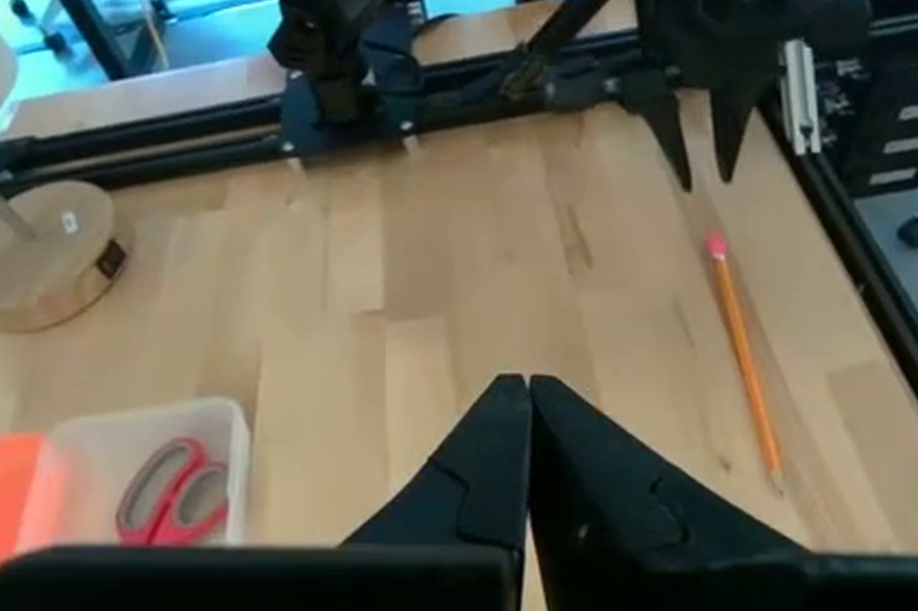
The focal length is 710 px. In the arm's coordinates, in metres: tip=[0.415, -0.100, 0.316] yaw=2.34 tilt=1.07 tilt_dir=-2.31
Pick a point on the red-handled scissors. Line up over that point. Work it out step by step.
Red-handled scissors: at (173, 511)
Where the gripper would land: below the image
Offset right in the image ≈ -0.234 m
Offset up in the image ≈ 0.129 m
Image right, in the arm's axes = (cos(yaw), sin(yaw)) = (cos(2.34), sin(2.34)) = (-0.696, 0.718)
Image up, in the arm's axes = (-sin(yaw), cos(yaw)) = (-0.718, -0.696)
Move = offset right × image right + offset up × image up = -0.234 × (-0.696, 0.718) + 0.129 × (-0.718, -0.696) = (0.070, -0.258) m
Target = tip + move = (0.415, -0.100) + (0.070, -0.258) = (0.485, -0.358) m
Distance to move = √(0.070² + (-0.258)²) = 0.267 m
Lined up before moving (within 0.02 m)? 0.267 ≥ 0.02, so no
